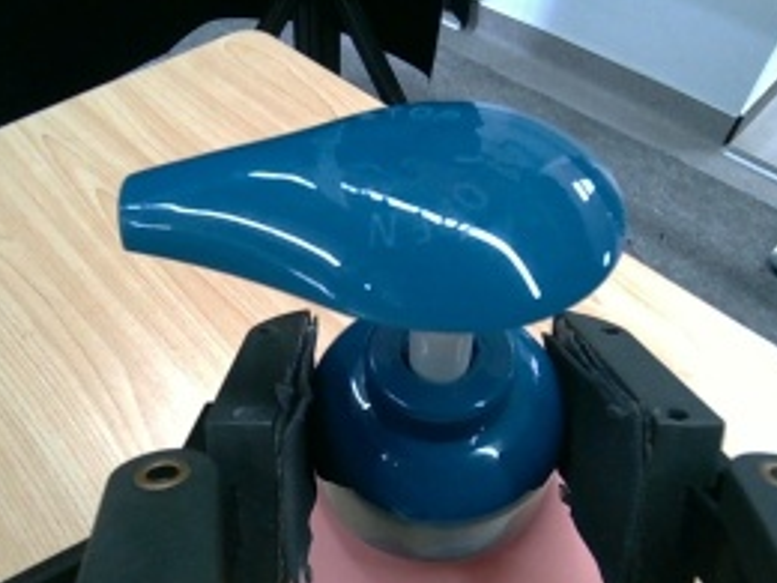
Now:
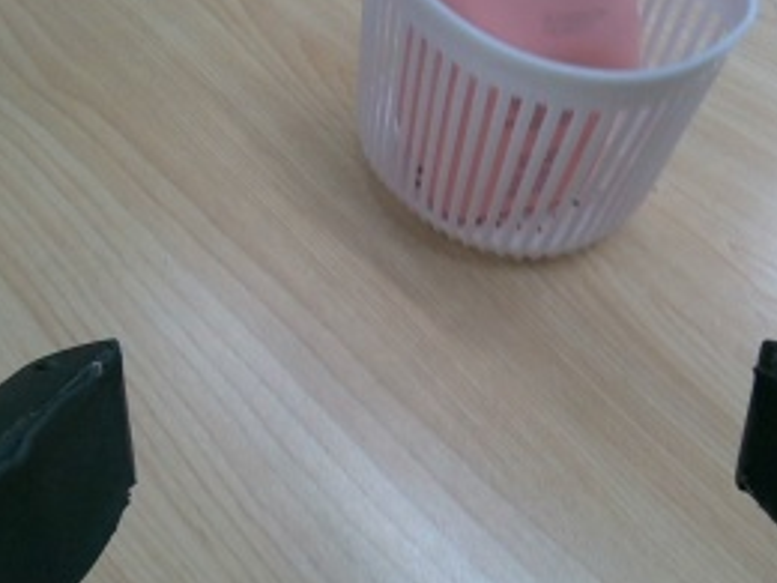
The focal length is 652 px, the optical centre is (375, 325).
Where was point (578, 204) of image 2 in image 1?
out of view
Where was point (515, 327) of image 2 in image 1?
out of view
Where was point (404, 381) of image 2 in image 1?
out of view
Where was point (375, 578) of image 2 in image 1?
out of view
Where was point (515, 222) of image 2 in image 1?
out of view
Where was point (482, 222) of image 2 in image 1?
out of view
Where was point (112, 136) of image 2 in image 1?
out of view
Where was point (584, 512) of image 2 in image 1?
out of view
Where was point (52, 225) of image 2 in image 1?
out of view
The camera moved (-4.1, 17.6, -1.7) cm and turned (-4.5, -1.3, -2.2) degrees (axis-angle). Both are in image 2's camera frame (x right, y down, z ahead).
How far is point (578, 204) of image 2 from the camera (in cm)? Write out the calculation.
Match in image 1: out of view, so can't triangulate
Depth ≈ 21.8 cm
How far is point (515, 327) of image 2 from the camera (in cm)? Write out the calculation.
Match in image 1: out of view, so can't triangulate
Depth ≈ 23.6 cm
